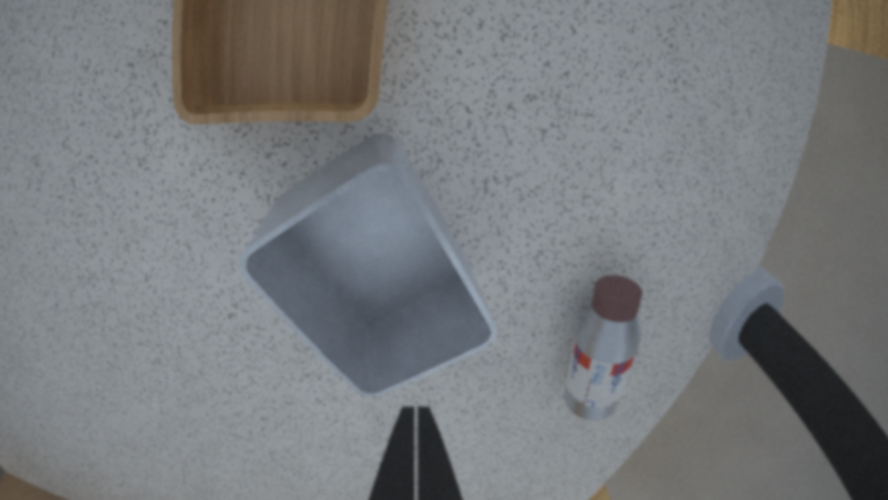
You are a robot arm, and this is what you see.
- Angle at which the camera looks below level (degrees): 61 deg
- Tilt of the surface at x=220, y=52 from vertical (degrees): 90 deg
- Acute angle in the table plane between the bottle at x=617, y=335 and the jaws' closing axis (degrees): 83 deg
